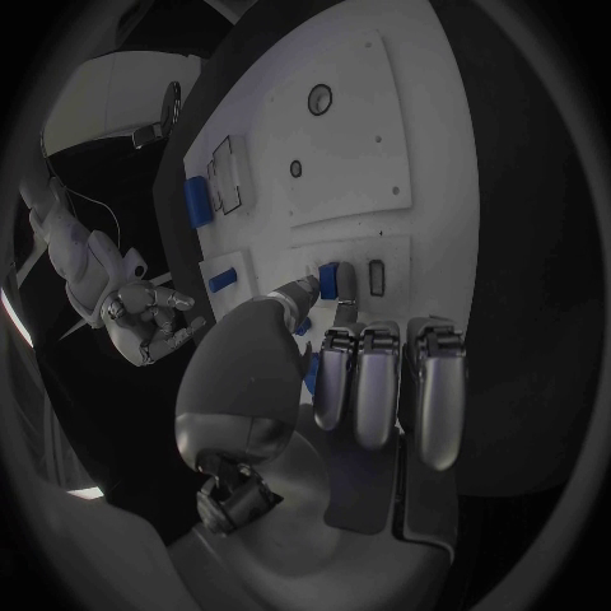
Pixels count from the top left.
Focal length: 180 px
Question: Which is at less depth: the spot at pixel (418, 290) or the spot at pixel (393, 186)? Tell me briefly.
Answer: the spot at pixel (393, 186)

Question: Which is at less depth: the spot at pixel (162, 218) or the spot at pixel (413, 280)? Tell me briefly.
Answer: the spot at pixel (413, 280)

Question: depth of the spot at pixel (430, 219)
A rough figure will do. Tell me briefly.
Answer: 4 in or so.

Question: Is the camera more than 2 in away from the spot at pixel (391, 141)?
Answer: Yep.

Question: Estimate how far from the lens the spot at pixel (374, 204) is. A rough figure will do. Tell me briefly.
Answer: The spot at pixel (374, 204) sits about 4 in away.

